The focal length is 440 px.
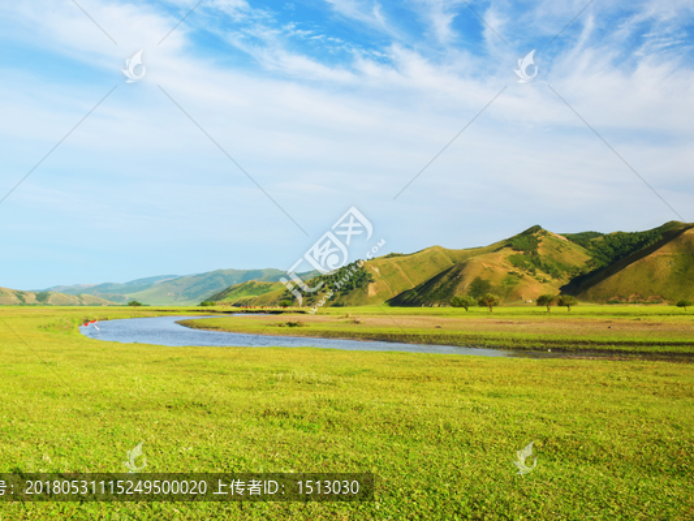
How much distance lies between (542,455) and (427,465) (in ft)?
13.5

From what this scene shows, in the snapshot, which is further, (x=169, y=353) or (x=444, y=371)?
(x=169, y=353)

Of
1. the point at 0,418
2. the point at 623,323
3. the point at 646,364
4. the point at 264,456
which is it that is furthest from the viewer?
the point at 623,323

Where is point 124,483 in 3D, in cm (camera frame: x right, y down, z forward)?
(-581, 584, 1115)

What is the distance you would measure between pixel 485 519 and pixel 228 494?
20.4 feet

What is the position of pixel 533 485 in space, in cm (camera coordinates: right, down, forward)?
(492, 597, 1171)

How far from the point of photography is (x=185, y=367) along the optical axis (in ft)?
99.3

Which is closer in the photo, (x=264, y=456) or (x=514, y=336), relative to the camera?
(x=264, y=456)

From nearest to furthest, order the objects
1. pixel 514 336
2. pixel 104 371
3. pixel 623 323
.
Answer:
pixel 104 371, pixel 514 336, pixel 623 323

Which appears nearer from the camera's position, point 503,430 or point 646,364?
point 503,430

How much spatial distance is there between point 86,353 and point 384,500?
112ft

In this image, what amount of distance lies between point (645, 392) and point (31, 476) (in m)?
27.5

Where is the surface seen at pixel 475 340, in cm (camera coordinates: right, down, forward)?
(1814, 1140, 6212)

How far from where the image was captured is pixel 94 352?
3760 cm

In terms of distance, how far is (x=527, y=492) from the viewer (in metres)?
11.2

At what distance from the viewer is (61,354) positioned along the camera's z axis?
1361 inches

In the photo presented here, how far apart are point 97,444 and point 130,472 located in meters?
2.62

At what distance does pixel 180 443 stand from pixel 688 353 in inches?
2001

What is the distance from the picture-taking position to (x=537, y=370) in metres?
31.9

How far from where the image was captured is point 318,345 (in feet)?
195

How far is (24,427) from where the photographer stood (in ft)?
48.5

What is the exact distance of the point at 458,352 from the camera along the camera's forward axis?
169 feet

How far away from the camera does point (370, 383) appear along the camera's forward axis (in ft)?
83.4
